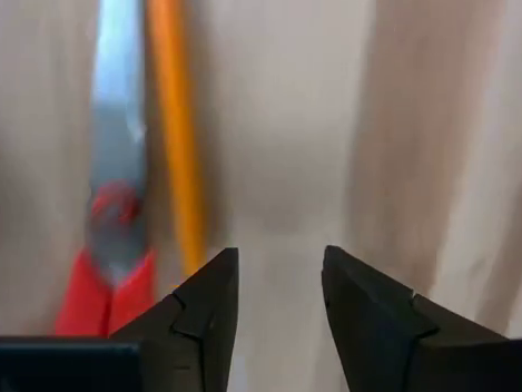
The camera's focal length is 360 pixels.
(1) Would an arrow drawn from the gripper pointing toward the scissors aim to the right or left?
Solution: Left
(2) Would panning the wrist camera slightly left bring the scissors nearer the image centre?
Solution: Yes
